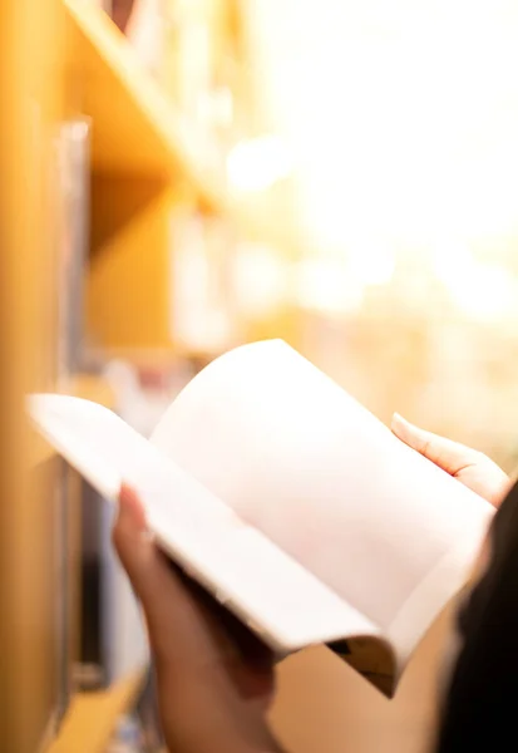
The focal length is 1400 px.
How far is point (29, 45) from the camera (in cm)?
80.5
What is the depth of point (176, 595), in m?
0.756
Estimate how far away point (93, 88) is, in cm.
100.3
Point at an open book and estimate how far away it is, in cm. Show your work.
Pixel: (289, 506)
Edges: (33, 397), (454, 592)
Span in pixels = sqrt((454 - 33)^2 + (592 - 397)^2) = 464 px
Physical span ≈ 24.1 cm
Depth = focal length * physical span / span in pixels = 1400 * 24.1 / 464 = 72.7 cm
